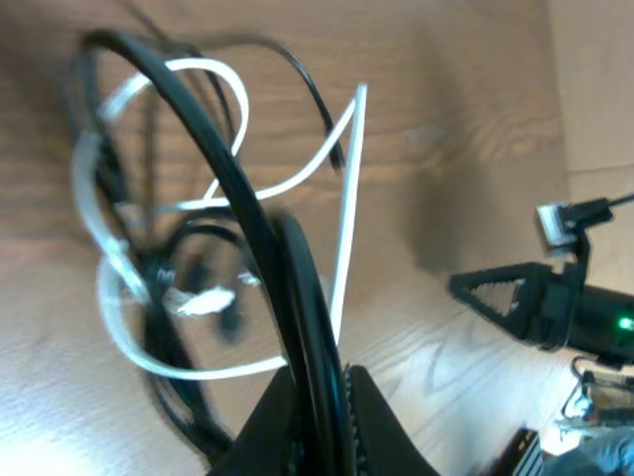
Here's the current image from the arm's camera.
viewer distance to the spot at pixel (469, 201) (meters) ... 0.517
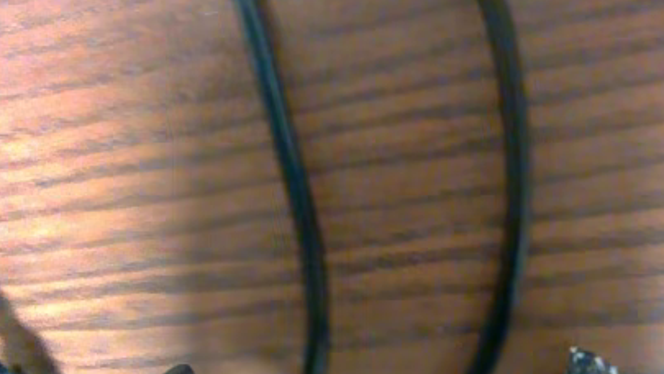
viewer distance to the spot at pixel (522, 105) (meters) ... 0.094
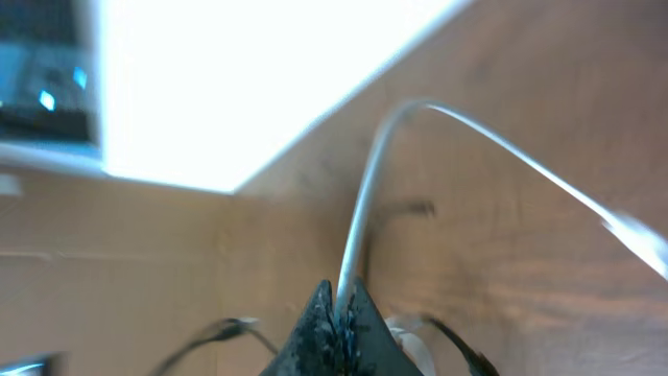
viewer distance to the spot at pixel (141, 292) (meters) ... 0.922
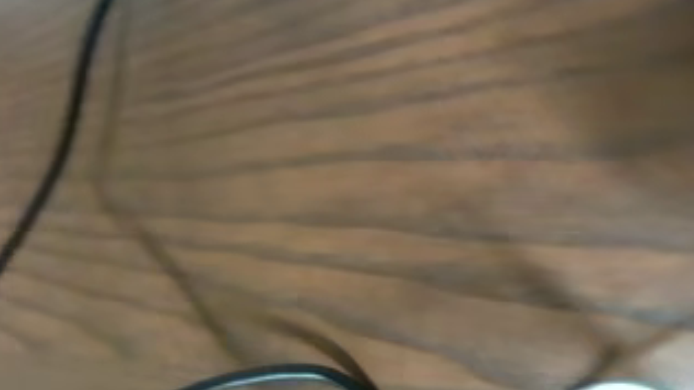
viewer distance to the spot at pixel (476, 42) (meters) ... 0.162
